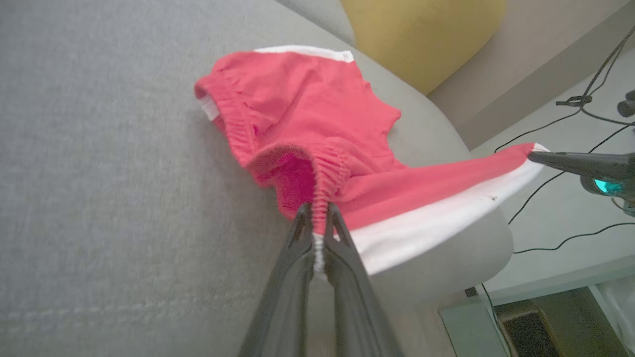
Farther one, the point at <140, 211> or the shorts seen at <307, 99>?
The shorts seen at <307, 99>
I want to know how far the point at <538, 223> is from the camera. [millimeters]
Approx. 801 mm
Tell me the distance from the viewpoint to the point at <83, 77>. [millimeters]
Approx. 149 mm
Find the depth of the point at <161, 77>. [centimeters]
Approx. 18.1 cm
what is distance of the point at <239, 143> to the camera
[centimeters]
Approx. 17.6 cm
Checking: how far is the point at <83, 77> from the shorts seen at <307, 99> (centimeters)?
Approx. 19.3 cm
